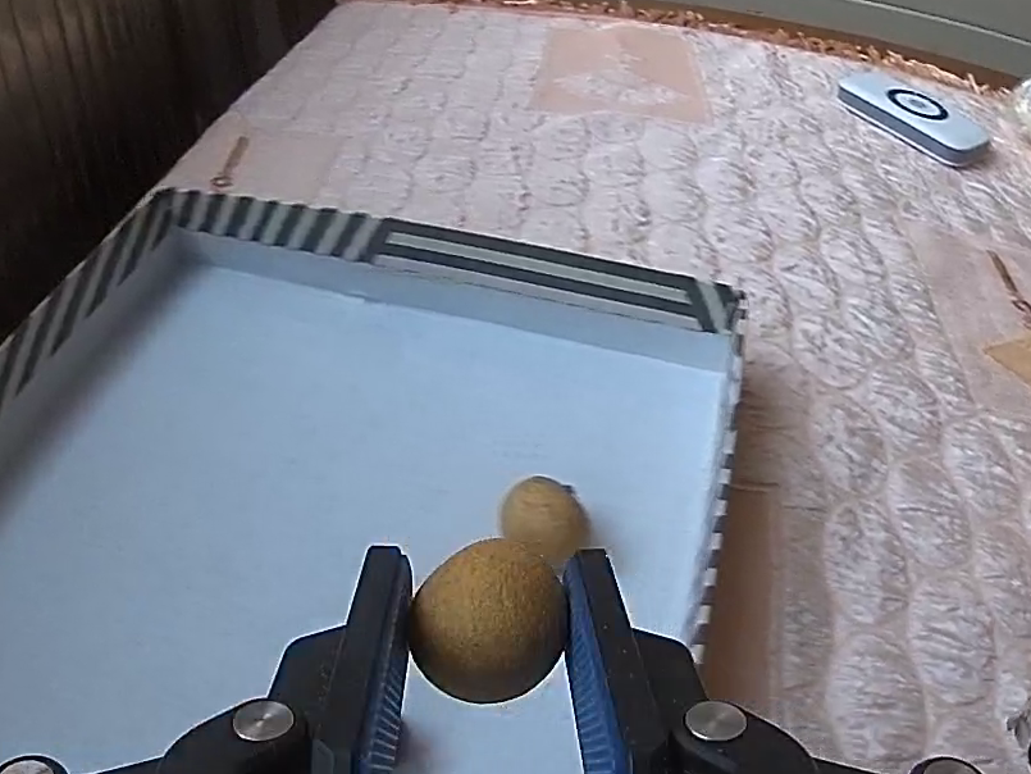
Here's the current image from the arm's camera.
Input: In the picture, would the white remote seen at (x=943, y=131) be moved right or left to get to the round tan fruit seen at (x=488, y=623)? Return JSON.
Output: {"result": "left"}
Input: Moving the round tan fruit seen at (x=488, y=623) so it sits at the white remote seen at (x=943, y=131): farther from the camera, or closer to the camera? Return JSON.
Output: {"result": "farther"}
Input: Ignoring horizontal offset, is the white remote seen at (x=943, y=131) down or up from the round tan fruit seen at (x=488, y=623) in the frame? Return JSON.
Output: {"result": "up"}
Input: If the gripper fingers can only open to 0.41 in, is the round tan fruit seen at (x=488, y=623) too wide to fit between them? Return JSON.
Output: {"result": true}
